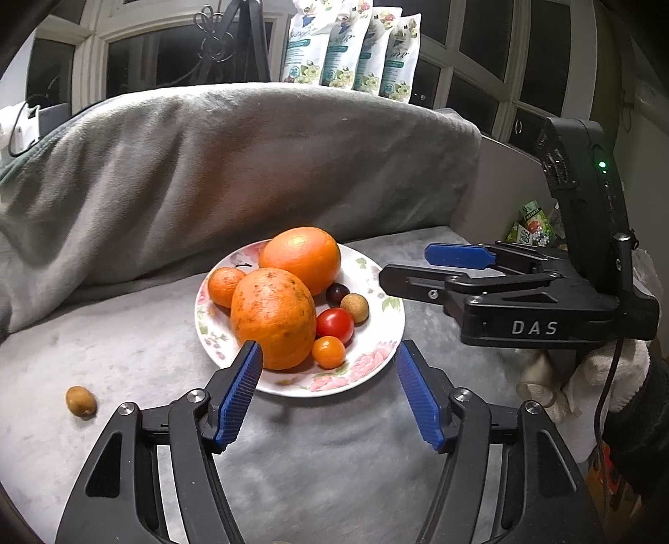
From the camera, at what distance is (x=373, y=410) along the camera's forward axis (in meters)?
0.173

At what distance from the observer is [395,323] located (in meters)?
0.210

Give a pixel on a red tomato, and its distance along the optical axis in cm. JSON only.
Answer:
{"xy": [335, 324], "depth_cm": 19.9}

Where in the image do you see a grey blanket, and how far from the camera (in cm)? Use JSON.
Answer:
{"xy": [209, 168], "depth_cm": 19.8}

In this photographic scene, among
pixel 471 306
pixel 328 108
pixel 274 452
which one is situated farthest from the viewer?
pixel 328 108

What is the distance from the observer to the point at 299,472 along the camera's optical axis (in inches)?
5.23

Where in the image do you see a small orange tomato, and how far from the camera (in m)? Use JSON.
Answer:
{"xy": [328, 352], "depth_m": 0.177}

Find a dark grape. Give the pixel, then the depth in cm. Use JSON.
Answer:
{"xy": [337, 293], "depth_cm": 24.1}

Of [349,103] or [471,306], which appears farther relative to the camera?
[349,103]

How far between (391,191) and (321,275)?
0.583 feet

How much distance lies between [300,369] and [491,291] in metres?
0.142

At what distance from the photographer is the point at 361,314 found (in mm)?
220

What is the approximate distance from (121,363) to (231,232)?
0.174 m

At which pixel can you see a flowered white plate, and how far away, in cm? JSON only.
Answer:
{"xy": [387, 335], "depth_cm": 20.3}

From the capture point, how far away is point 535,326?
0.258ft

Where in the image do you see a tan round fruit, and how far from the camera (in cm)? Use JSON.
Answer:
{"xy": [354, 308], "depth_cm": 21.9}

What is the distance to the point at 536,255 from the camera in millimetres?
135

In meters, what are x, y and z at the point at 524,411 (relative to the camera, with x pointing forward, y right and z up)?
(0.059, 0.066, -0.045)

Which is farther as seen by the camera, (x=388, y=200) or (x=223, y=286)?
(x=388, y=200)

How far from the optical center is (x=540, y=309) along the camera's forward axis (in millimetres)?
76

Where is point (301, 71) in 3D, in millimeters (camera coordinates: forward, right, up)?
(321, -46, 339)

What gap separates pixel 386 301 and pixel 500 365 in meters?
0.140

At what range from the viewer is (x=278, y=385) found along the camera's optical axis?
15.7 cm
